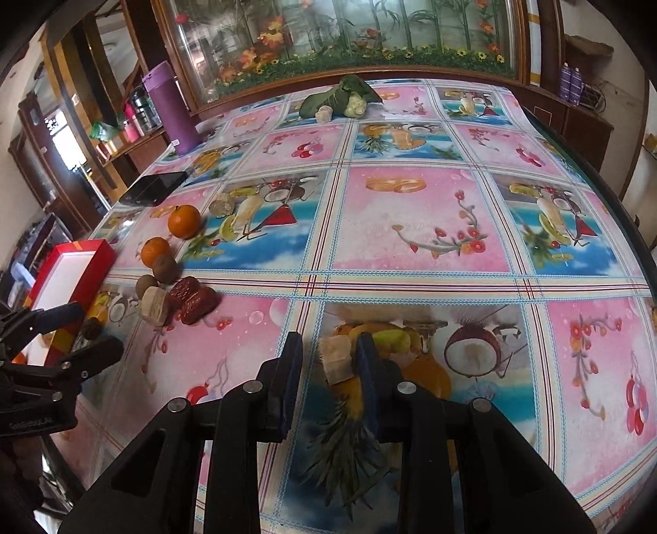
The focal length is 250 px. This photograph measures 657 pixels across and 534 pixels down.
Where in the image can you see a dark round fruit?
(90, 327)

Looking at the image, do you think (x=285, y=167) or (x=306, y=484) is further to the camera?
(x=285, y=167)

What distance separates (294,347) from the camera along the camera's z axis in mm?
106

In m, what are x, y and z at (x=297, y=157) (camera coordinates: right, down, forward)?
(-0.035, -0.139, 0.277)

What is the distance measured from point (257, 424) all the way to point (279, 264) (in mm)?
124

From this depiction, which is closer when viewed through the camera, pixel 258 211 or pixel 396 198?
pixel 396 198

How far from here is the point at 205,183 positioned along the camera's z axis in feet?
0.96

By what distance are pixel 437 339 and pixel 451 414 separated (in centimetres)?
6.2

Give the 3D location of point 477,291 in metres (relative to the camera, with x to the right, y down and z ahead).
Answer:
(0.091, 0.011, 0.134)

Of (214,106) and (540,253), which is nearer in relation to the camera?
(540,253)

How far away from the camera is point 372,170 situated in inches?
9.03

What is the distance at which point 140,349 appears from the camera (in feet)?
0.50

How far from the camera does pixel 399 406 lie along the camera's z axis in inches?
2.78

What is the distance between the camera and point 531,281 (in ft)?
0.42

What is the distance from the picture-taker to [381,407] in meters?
0.07

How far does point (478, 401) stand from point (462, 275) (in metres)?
0.10

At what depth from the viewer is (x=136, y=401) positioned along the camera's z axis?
0.407 feet

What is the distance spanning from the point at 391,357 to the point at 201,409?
3.64 inches
